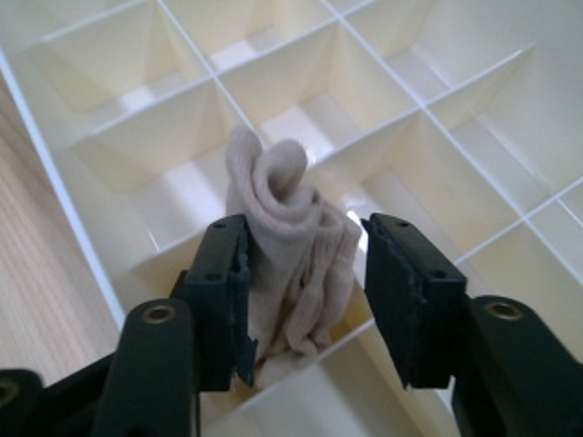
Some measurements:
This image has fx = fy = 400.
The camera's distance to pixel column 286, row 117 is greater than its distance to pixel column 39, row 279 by 1.3 inches.
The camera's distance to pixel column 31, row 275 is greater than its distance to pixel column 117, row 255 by 2.1 inches.
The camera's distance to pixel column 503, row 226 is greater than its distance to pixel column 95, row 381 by 3.6 inches.
